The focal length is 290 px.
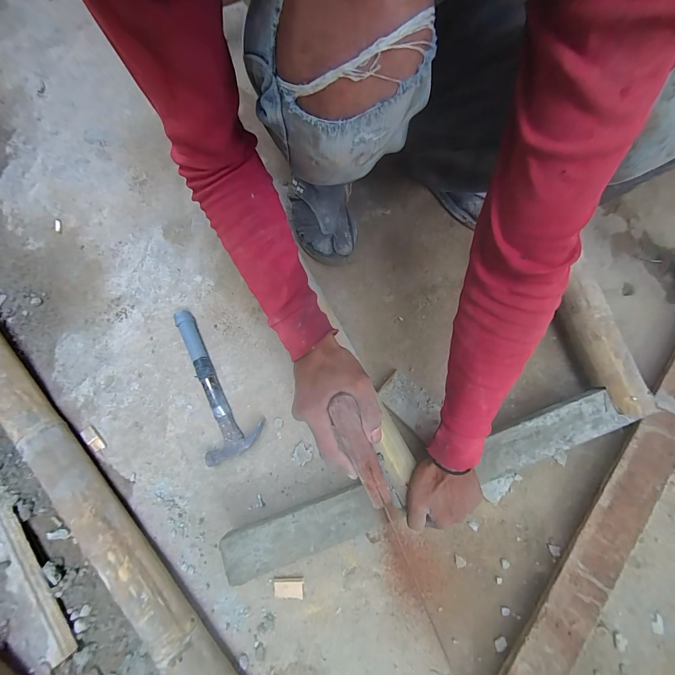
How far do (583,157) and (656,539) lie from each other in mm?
632

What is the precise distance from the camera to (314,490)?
49.9 centimetres

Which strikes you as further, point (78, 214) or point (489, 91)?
point (78, 214)

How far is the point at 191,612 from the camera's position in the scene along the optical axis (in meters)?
0.44

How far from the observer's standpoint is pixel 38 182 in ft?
2.08

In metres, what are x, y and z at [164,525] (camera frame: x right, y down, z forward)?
(-0.287, 0.311, 0.489)

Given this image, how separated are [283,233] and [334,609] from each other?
0.56 m

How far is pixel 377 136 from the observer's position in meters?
0.22

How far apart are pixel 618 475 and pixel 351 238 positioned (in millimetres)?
583

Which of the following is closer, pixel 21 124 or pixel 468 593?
pixel 468 593

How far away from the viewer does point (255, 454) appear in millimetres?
499

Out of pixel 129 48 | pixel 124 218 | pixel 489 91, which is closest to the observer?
pixel 129 48

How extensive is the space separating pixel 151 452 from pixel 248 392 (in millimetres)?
189

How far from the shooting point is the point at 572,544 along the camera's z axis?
0.45 metres

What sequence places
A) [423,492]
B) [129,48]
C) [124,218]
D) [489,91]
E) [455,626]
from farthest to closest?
[124,218] > [455,626] > [423,492] > [489,91] > [129,48]

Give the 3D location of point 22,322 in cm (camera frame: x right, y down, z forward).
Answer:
(-61.5, -2.9, 57.7)

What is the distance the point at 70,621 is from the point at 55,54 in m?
1.16

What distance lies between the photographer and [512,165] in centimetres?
23.0

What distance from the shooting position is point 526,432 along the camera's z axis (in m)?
0.45

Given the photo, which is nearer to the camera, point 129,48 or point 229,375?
point 129,48

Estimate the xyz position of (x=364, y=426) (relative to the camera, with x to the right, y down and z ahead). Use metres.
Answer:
(0.027, 0.089, 0.295)

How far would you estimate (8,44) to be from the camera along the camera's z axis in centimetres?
70.3

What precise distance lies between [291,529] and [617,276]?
2.398 ft
